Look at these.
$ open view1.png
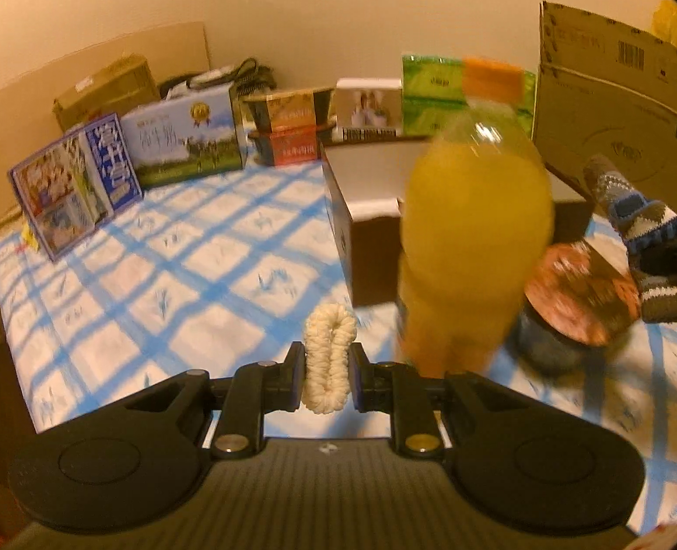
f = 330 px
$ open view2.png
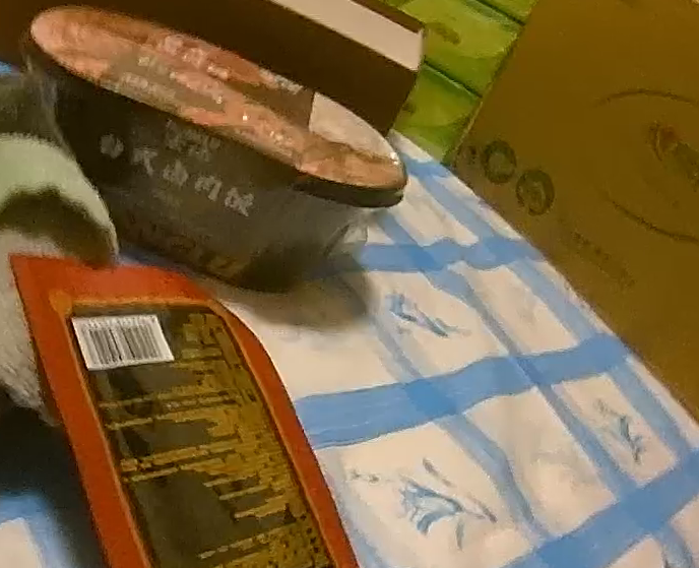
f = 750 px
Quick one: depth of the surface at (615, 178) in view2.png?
Roughly 61.8 cm.
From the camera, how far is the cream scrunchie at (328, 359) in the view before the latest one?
Its depth is about 15.2 cm.
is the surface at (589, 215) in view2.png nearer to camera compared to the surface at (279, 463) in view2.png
No.
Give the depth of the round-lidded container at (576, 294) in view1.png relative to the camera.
24.8 cm, roughly.
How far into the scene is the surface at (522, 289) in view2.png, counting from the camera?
Maybe 58.2 cm.
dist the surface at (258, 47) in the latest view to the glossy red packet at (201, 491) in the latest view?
32.6 cm
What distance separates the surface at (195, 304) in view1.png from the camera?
Its depth is about 38.8 cm.
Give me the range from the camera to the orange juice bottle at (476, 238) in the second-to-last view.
Looks like 14.3 cm.
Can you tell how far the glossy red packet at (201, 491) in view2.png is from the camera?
I'd estimate 23.4 cm.
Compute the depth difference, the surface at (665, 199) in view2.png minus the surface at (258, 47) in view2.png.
By about 11.0 cm.
